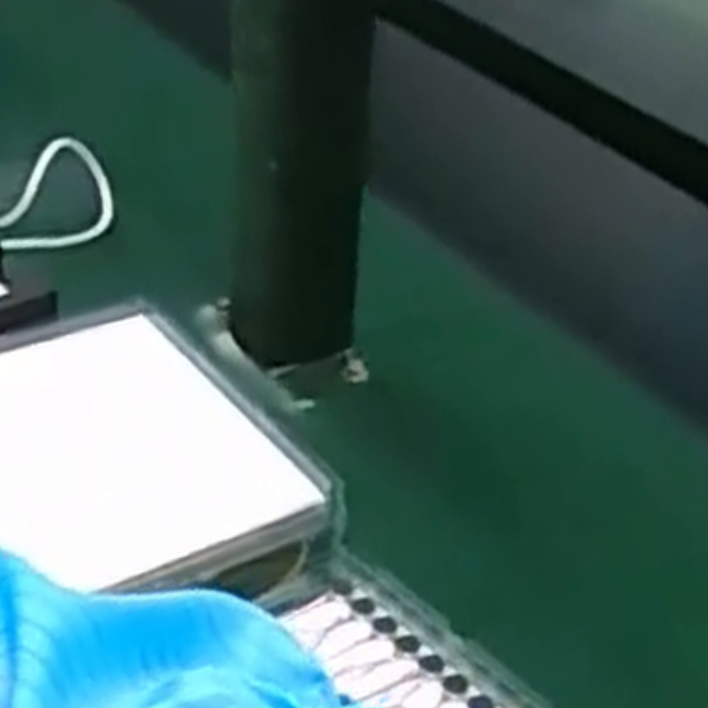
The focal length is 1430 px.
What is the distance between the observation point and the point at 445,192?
1023mm

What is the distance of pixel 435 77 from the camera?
3.188 ft

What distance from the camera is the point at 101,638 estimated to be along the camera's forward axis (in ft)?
0.96

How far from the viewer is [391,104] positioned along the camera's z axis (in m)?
0.98

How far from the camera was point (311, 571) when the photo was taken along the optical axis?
1.774ft

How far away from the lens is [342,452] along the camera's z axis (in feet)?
2.03

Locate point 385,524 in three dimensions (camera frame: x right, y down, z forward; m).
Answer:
(0.014, 0.072, 0.613)

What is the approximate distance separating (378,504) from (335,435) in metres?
0.03

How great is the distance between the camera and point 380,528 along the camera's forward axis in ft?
2.02

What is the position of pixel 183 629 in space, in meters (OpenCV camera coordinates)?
(-0.035, 0.057, 0.308)

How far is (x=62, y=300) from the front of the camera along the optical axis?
2.163 ft

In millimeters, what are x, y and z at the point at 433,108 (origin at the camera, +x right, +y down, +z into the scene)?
(55, -170, 983)

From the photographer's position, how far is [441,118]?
988mm
